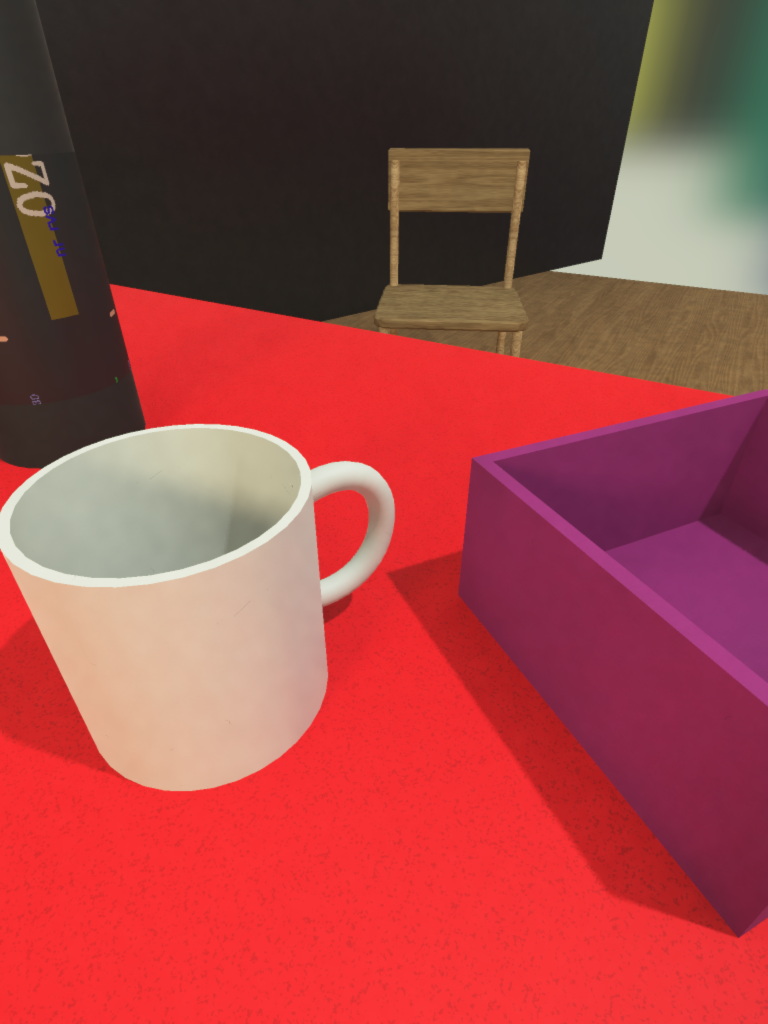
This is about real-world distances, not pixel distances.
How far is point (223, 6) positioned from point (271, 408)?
106.73 inches

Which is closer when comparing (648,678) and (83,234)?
(648,678)

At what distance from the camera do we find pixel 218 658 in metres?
0.14

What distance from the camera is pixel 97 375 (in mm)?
323

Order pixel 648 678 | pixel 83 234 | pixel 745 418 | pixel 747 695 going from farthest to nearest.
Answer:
pixel 83 234, pixel 745 418, pixel 648 678, pixel 747 695

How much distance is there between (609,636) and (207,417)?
0.31m

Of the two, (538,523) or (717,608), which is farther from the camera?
(717,608)

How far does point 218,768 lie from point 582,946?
0.350 feet

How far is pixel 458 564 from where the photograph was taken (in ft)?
0.85

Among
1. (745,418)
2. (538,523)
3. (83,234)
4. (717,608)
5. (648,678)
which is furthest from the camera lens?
(83,234)

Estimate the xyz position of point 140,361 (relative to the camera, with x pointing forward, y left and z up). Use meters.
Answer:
(0.482, 0.207, 0.128)

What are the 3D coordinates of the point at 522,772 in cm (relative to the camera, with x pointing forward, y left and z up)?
(17.7, -4.3, -8.1)

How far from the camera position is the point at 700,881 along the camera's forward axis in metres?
0.15

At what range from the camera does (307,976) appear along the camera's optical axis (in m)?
0.13

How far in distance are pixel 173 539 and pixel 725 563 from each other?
0.24 metres

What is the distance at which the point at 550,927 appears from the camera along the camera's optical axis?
14.3 centimetres

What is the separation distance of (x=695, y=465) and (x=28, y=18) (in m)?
0.36

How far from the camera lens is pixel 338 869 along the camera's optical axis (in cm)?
15.4

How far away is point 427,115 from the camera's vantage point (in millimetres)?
3021

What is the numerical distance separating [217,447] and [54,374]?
173 mm

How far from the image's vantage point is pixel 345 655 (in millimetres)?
215

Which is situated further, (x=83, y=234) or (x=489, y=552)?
(x=83, y=234)

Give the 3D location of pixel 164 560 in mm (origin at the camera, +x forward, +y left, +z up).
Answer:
(214, 83, -18)
